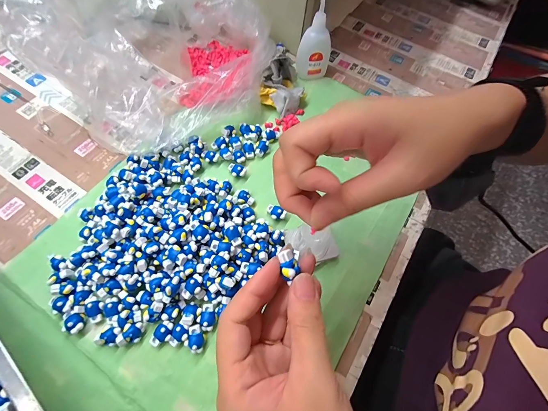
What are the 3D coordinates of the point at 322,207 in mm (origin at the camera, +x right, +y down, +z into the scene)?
(29, 1, 166)

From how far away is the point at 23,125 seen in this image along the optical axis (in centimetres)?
32.8

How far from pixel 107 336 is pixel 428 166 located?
0.268 meters

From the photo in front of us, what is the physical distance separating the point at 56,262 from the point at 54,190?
3.52 inches

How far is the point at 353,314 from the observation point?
0.845 ft

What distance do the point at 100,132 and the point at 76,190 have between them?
0.261ft

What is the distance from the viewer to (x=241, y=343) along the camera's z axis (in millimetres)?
150

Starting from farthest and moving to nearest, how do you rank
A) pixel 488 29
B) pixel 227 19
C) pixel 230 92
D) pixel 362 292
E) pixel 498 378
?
1. pixel 488 29
2. pixel 227 19
3. pixel 230 92
4. pixel 362 292
5. pixel 498 378

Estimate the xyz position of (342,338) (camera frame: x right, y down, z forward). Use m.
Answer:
(0.062, 0.119, 0.248)

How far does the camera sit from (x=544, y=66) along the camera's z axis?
675mm

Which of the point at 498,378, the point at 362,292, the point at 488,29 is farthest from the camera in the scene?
the point at 488,29

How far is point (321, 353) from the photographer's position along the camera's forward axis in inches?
5.78

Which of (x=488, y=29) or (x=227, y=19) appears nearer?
(x=227, y=19)

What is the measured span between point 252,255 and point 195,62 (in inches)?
11.57

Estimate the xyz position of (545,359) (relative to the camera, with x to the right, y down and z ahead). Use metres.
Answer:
(0.140, 0.080, 0.143)

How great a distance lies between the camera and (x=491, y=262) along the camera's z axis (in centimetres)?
99.6

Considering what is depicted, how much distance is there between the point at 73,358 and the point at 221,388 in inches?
6.57

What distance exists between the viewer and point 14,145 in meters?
0.316

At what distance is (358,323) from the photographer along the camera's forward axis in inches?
10.07

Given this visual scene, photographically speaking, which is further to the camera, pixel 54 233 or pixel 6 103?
pixel 6 103

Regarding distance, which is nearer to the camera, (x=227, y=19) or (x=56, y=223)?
(x=56, y=223)

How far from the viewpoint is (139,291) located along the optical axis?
0.247 m

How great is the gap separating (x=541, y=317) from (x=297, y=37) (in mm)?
399
